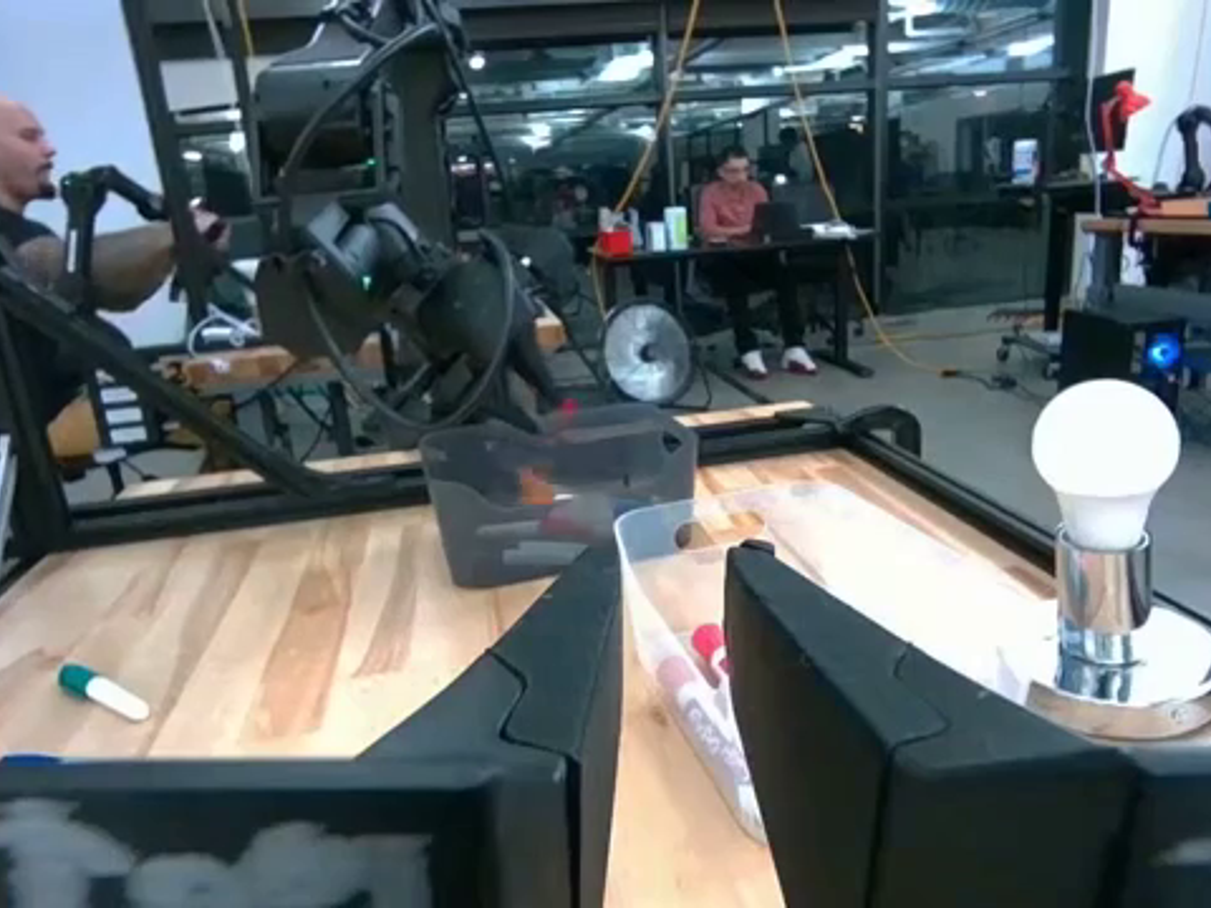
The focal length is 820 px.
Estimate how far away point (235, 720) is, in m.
0.442
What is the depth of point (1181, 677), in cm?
36.4
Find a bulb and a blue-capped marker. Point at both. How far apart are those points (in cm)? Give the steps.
Bulb: pixel (1103, 430), depth ≈ 35.8 cm
Blue-capped marker: pixel (84, 682), depth ≈ 46.9 cm
Offset across the image ≈ 53.9 cm
Depth offset = 46.9 - 35.8 = 11.1 cm
Distance = √(offset across the image² + depth offset²) = √(53.9² + 11.1²) = 55.0 cm
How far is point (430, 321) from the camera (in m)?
0.510
